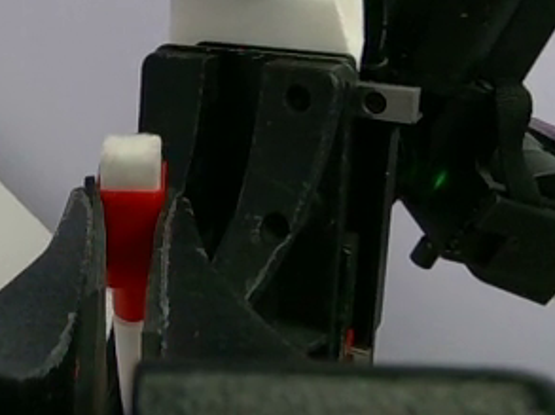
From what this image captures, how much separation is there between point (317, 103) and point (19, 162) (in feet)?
2.54

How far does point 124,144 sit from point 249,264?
60 millimetres

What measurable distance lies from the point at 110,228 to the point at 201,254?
1.8 cm

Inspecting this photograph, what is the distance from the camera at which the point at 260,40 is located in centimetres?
21.6

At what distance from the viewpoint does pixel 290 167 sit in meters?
0.19

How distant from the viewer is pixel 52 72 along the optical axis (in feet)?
2.81

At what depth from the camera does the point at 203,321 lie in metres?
0.09

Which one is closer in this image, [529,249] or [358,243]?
[358,243]

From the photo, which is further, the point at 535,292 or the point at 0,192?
the point at 0,192

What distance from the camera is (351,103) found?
19.6 cm

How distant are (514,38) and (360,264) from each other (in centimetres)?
11.2

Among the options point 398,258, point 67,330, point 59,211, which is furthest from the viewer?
point 59,211

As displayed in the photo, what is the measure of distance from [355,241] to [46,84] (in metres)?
0.73

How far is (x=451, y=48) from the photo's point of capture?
0.26 meters

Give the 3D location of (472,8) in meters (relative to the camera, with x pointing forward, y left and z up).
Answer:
(0.254, -0.065, 0.067)

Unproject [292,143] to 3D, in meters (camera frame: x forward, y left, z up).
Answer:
(0.188, -0.004, 0.016)

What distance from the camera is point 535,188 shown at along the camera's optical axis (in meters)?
0.30

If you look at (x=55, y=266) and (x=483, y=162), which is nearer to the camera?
(x=55, y=266)

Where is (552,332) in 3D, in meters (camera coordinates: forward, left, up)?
(0.767, -0.259, -0.117)

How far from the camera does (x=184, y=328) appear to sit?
0.08 meters

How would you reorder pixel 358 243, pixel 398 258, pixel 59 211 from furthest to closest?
pixel 59 211 → pixel 398 258 → pixel 358 243

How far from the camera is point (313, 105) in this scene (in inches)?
7.35
